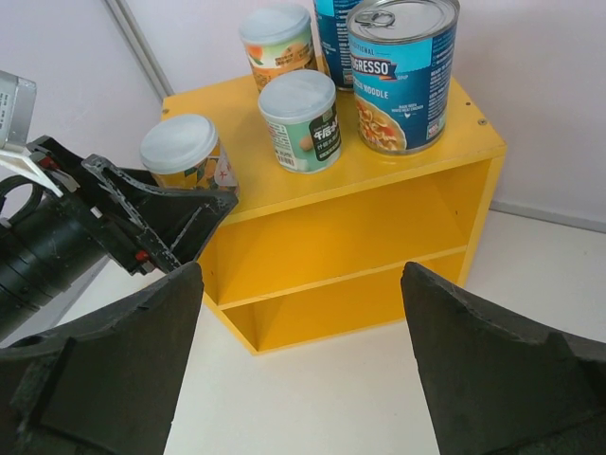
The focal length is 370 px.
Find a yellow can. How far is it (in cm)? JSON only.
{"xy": [184, 155], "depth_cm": 28.8}
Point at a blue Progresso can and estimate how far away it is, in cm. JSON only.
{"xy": [331, 13], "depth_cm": 35.7}
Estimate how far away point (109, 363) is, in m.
0.077
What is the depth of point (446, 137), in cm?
35.3
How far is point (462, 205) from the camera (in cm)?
44.5
